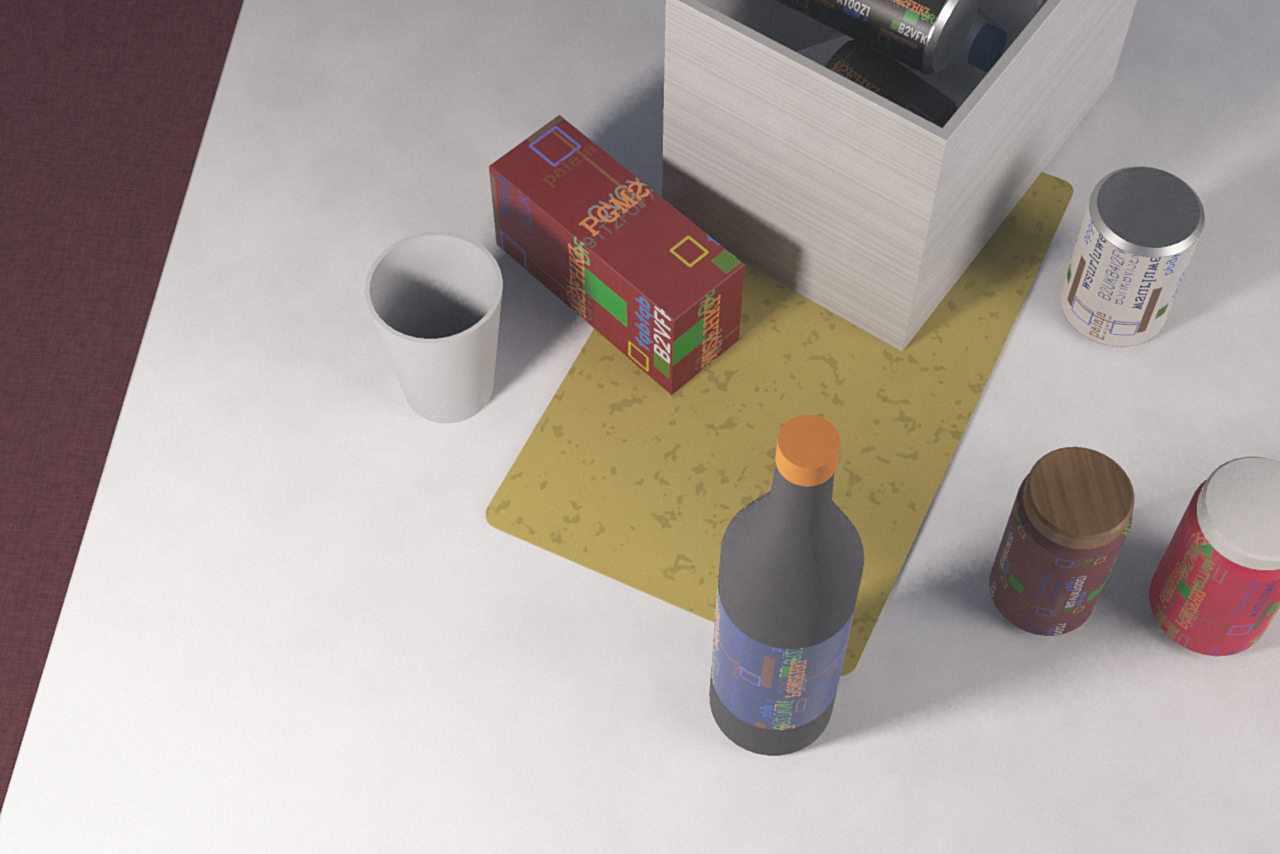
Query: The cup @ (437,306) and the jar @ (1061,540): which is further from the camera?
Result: The cup.
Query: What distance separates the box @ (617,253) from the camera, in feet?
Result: 4.1 ft.
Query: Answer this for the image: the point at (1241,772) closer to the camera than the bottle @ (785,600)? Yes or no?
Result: No.
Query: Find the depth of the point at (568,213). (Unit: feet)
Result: 4.1 ft.
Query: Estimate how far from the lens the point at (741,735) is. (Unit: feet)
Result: 3.8 ft.
